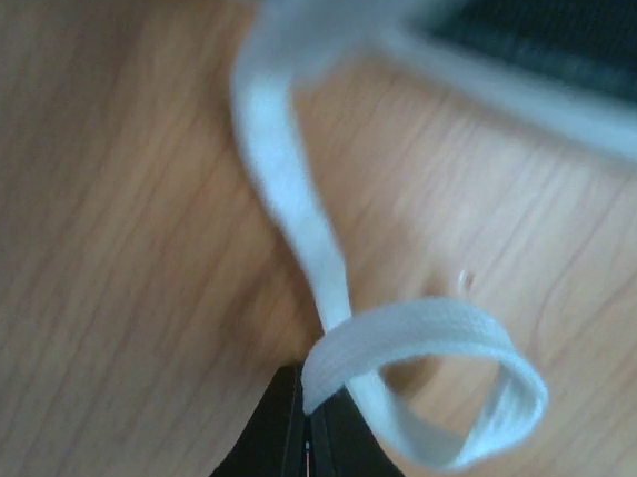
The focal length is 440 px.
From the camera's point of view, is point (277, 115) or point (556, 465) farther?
point (556, 465)

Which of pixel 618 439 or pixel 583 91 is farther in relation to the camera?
pixel 618 439

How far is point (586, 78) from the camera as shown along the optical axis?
8.0 centimetres

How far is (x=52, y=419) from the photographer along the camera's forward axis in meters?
0.10

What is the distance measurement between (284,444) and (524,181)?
0.07m

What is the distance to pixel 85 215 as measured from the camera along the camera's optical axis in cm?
8.3

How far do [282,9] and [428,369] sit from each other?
0.08 metres

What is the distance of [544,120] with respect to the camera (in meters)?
0.08

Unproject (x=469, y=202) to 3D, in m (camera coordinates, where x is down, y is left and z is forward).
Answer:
(-0.007, -0.030, 0.087)

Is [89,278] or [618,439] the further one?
[618,439]

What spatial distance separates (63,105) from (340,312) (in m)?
0.07

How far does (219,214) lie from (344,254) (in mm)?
26

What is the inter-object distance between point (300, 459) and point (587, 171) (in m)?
0.08

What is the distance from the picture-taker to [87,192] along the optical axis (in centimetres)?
8.1

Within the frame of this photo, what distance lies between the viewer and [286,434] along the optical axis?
66 millimetres

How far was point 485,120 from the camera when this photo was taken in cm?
8.3

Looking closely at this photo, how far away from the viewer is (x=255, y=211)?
85mm

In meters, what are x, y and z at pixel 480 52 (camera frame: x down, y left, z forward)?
(-0.033, -0.028, 0.077)

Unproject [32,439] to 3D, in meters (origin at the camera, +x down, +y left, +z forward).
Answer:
(0.046, 0.065, 0.097)

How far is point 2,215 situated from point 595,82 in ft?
0.38

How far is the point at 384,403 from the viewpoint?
0.10 metres
